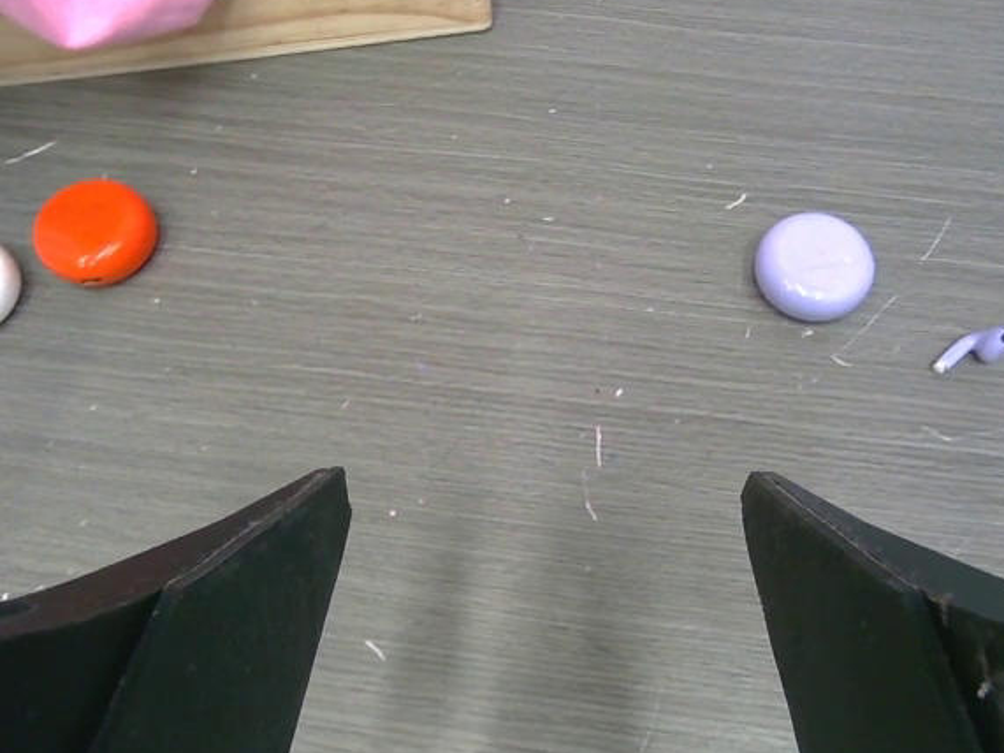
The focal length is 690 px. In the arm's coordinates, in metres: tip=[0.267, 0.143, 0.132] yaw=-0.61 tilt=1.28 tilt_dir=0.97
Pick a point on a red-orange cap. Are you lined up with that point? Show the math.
Red-orange cap: pixel (95, 233)
Going straight down, the gripper lands at: (554, 577)
Gap right in the picture ~ -0.196 m
Gap up in the picture ~ 0.141 m
Picture right, in the arm's axes = (cos(yaw), sin(yaw)) = (cos(-0.61), sin(-0.61)) = (0.820, -0.573)
Picture up, in the arm's axes = (-sin(yaw), cos(yaw)) = (0.573, 0.820)
Move = gap right * picture right + gap up * picture up = -0.196 * (0.820, -0.573) + 0.141 * (0.573, 0.820) = (-0.080, 0.228) m
Target = tip + move = (0.267, 0.143) + (-0.080, 0.228) = (0.187, 0.371) m
Distance to move = sqrt((-0.080)**2 + 0.228**2) = 0.242 m
Lined up (within 0.02 m)? 0.242 >= 0.02, so no
